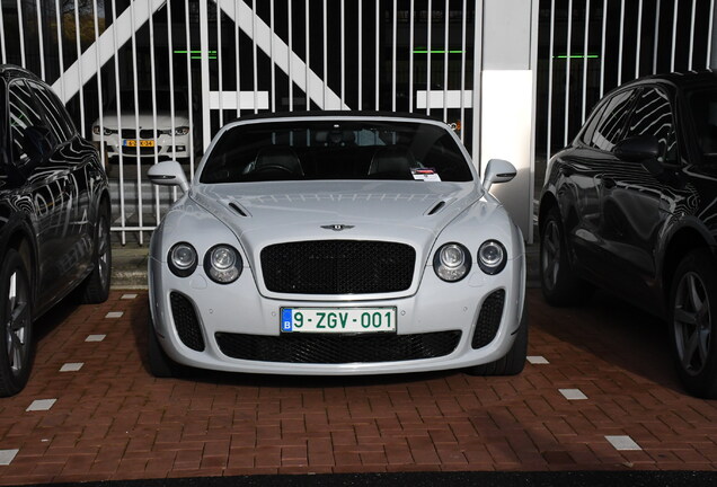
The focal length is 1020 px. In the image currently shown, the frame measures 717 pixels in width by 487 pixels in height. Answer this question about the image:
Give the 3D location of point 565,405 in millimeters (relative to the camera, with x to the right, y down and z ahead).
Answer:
(1003, 784, 4941)

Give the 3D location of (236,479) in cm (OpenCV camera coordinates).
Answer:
(-46, 89, 386)

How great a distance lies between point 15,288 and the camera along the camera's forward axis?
5074 millimetres

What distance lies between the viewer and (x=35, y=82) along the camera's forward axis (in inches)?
270

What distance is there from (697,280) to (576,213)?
76.2 inches

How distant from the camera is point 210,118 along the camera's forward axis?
9.84m

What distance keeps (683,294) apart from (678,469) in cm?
133

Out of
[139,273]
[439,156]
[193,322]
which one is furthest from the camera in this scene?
[139,273]

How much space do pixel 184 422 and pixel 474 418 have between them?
133 centimetres

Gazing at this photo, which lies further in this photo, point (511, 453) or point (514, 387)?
point (514, 387)

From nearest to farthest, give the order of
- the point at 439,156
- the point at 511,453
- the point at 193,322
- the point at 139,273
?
the point at 511,453, the point at 193,322, the point at 439,156, the point at 139,273

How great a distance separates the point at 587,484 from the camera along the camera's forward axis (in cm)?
381

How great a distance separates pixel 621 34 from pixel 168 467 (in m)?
7.38

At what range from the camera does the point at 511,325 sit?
5.02 m

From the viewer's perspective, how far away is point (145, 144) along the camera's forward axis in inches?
701

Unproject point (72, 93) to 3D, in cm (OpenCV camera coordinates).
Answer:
(-275, -145, 982)

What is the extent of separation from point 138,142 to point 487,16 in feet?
11.5

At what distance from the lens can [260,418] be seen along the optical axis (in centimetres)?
471

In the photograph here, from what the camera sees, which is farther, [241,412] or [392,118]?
[392,118]

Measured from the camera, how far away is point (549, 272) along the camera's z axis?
7520mm

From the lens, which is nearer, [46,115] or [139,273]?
[46,115]

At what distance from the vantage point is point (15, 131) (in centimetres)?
578

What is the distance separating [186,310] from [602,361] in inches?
96.5
